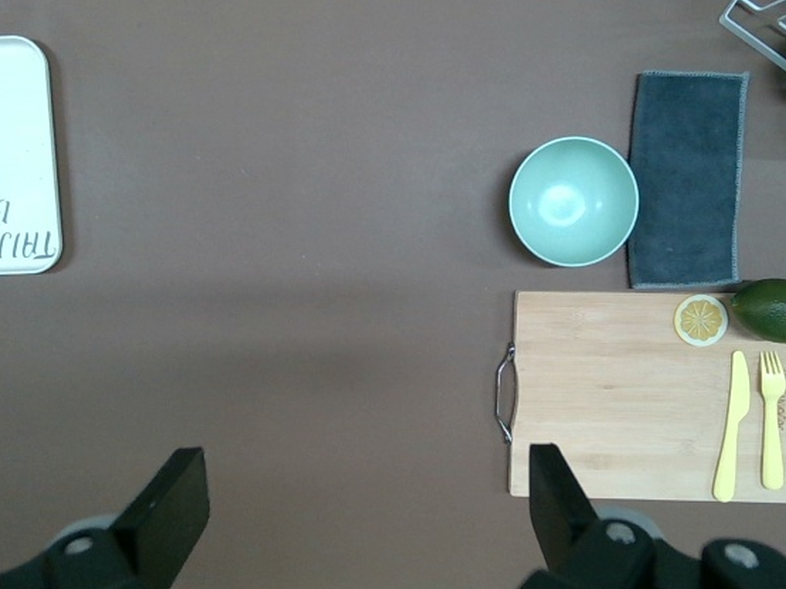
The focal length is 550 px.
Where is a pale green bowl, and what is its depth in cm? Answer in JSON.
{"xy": [574, 194], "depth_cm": 59.5}
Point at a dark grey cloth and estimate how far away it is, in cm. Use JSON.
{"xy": [690, 113], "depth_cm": 59.5}
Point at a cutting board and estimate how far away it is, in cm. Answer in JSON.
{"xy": [630, 399], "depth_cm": 61.2}
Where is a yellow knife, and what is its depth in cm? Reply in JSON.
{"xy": [739, 387], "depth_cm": 60.8}
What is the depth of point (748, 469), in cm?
61.4
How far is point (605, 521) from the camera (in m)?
0.108
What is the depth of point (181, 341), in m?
0.626
